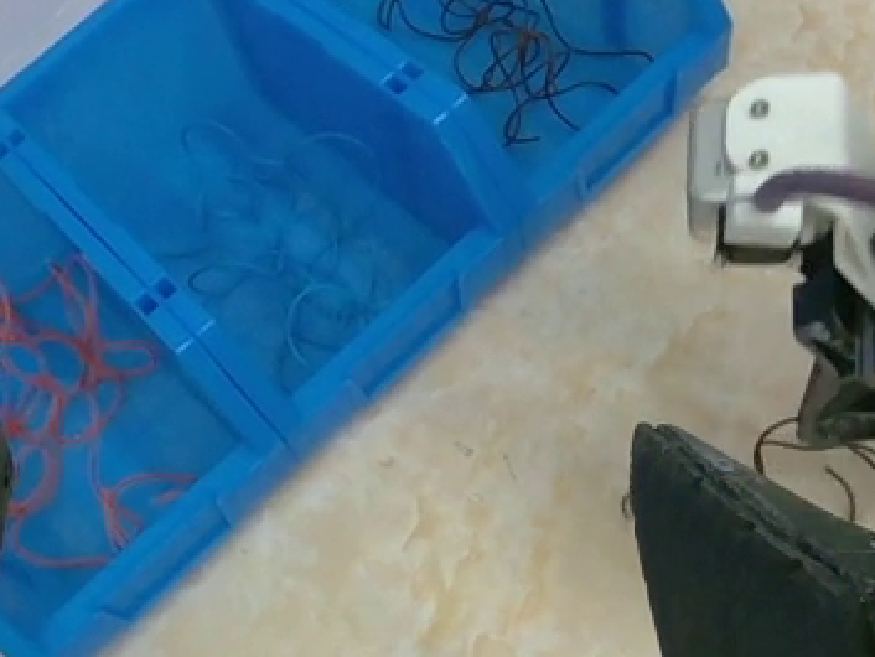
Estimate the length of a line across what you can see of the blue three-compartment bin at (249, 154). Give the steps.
Actual size ≈ 25.1 cm
Edge pixels: (107, 3), (410, 367)
Apparent size = sqrt((410 - 107)^2 + (367 - 3)^2) = 474 px
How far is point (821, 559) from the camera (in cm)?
9.5
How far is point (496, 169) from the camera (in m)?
0.50
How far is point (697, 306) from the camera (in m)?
0.53
